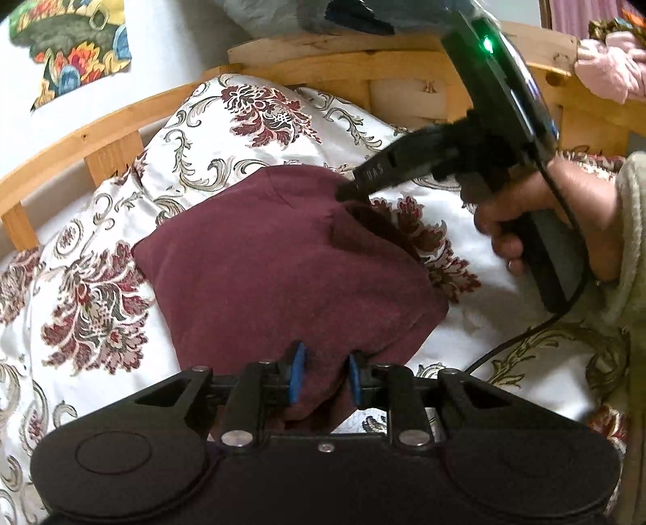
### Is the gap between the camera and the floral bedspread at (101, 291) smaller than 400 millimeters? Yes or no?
Yes.

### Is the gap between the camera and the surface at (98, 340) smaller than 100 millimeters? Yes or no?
No.

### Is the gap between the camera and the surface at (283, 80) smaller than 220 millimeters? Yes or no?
No.

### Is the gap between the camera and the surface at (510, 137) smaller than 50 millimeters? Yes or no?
No.

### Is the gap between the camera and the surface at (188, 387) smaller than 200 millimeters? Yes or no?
Yes.

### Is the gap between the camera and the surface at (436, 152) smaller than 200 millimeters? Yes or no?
Yes.

